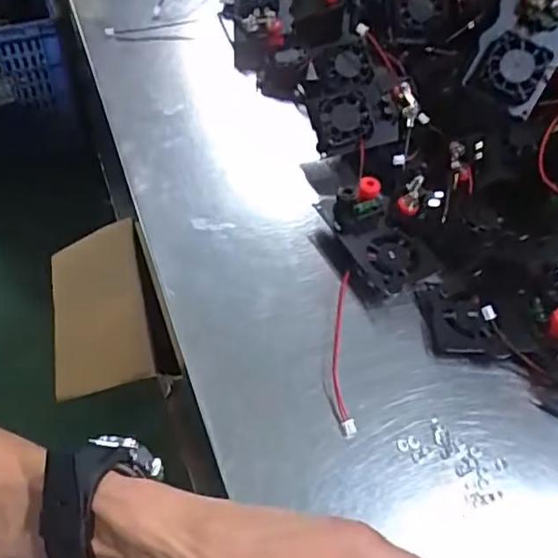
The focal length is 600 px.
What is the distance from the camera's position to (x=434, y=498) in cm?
36.3

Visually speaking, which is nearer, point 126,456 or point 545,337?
point 126,456

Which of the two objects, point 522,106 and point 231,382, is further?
point 522,106

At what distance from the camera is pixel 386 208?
45.4cm

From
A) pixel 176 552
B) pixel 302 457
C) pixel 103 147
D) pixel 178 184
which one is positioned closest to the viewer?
pixel 176 552

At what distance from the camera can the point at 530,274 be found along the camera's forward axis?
42.2 centimetres

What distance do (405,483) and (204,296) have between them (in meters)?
0.180

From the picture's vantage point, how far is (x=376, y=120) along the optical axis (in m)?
0.485

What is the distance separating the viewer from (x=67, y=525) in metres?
0.273

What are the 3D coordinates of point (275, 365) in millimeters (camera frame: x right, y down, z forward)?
(-3, 57, 399)

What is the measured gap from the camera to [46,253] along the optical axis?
161.1 cm

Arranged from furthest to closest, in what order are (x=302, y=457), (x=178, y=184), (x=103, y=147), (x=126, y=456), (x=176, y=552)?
(x=103, y=147) > (x=178, y=184) > (x=302, y=457) > (x=126, y=456) > (x=176, y=552)

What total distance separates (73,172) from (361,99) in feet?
3.933

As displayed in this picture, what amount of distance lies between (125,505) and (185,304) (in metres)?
0.174

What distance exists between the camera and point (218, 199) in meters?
0.468

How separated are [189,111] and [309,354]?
0.259 meters

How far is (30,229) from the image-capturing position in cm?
158.3

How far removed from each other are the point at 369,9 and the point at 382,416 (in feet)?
1.172

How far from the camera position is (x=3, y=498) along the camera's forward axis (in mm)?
297

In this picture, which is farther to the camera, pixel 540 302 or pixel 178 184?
pixel 178 184

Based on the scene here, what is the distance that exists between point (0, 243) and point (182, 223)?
1.336m

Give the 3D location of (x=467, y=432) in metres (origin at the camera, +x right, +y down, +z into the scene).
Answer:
(0.116, 0.095, 0.386)

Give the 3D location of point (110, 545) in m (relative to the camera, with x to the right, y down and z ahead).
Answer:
(-0.081, 0.127, 0.284)
